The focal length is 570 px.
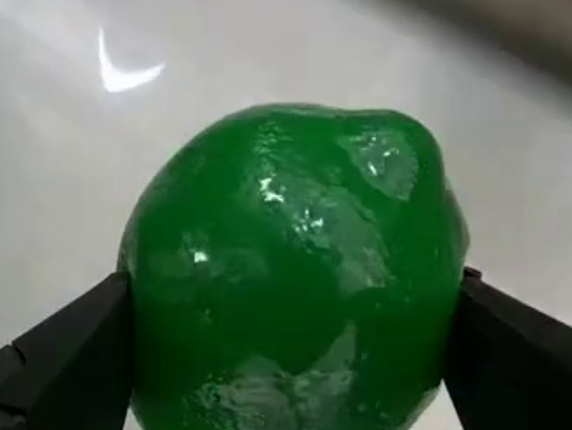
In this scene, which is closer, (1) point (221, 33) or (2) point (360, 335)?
(2) point (360, 335)

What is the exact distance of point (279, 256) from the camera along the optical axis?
0.09 m

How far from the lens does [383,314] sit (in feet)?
0.28

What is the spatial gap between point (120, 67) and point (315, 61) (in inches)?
4.89

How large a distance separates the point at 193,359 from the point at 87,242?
0.934ft

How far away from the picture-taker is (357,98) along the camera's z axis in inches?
11.40

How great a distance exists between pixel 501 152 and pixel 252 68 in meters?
0.13

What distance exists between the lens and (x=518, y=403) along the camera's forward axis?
0.08 metres

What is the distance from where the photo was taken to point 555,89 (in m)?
0.26

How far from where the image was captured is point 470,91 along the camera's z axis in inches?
10.67

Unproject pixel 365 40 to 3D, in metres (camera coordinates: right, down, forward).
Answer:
(0.040, -0.088, 0.287)

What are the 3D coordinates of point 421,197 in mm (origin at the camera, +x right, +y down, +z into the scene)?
(21, -3, 90)

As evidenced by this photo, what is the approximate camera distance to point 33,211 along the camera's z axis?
36.6 centimetres

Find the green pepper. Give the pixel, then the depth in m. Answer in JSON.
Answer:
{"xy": [289, 295], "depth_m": 0.085}

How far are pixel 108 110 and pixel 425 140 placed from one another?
287 millimetres

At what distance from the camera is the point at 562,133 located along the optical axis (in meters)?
0.26

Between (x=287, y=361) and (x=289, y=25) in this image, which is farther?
(x=289, y=25)

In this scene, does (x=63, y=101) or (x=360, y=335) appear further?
(x=63, y=101)
